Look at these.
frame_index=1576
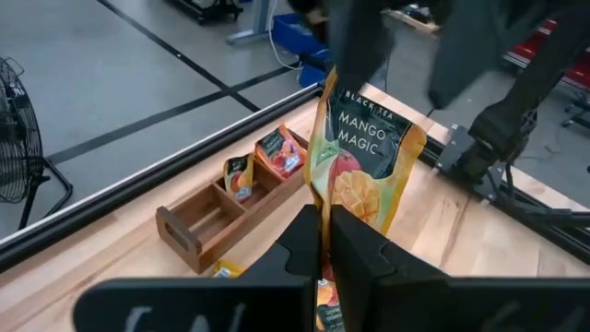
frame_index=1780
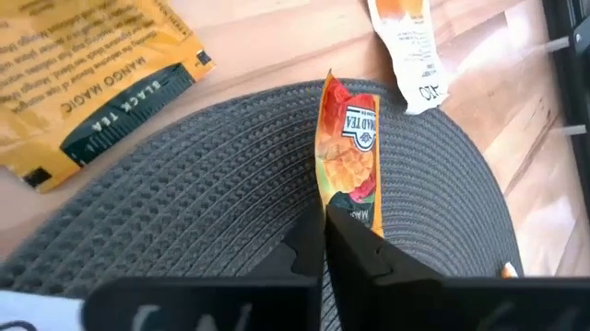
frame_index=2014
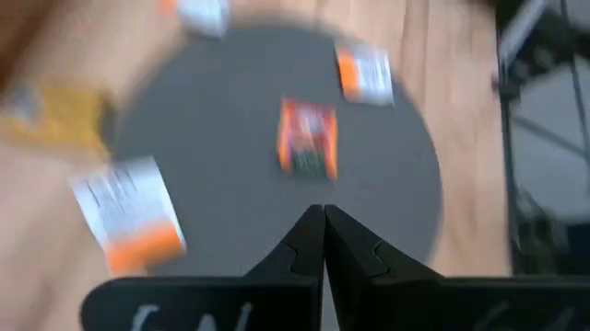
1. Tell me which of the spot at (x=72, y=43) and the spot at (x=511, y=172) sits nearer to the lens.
The spot at (x=72, y=43)
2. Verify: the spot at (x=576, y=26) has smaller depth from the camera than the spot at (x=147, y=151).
No
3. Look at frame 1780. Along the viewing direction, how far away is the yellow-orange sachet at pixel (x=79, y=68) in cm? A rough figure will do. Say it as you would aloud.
Eight centimetres
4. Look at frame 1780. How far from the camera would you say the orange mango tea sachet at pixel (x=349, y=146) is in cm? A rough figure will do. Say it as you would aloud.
Twelve centimetres
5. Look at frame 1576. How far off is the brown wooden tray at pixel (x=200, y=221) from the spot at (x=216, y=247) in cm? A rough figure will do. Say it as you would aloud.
Seven centimetres
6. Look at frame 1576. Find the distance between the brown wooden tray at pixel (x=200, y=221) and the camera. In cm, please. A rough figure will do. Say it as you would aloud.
Forty centimetres
